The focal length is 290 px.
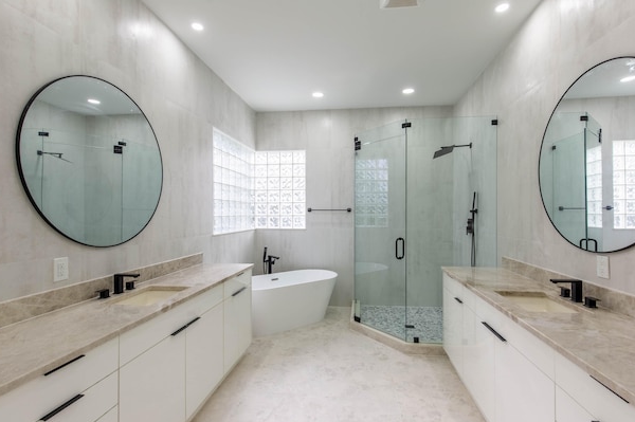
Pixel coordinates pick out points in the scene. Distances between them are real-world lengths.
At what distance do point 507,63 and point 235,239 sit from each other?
10.8 ft

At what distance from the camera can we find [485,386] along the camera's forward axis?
167 cm

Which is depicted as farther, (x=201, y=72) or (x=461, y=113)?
(x=461, y=113)

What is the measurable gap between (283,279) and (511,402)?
292cm

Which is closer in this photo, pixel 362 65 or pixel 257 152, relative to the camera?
pixel 362 65

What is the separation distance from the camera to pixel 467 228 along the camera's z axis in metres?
3.18

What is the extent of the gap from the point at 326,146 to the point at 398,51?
1772 mm

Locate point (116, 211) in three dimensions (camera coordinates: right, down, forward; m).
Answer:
(-1.25, 0.00, 1.83)

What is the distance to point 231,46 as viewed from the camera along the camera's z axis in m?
2.59

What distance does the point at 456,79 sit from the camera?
3.17 meters

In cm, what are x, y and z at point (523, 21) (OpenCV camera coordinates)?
(156, -143, 217)

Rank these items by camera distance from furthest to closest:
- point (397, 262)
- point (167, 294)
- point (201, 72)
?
point (397, 262)
point (201, 72)
point (167, 294)

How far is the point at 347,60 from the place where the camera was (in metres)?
2.81

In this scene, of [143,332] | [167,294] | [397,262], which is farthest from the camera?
[397,262]

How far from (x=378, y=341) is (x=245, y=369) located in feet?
4.47

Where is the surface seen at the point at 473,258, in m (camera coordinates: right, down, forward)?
(1.68, 0.51, 3.04)

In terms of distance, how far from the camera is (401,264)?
3405mm

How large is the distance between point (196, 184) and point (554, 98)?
9.38ft

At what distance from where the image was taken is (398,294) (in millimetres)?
3419

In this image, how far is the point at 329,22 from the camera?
224 centimetres

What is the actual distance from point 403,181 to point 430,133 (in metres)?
0.68

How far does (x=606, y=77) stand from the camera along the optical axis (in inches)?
56.8

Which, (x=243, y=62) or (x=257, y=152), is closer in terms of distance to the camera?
(x=243, y=62)
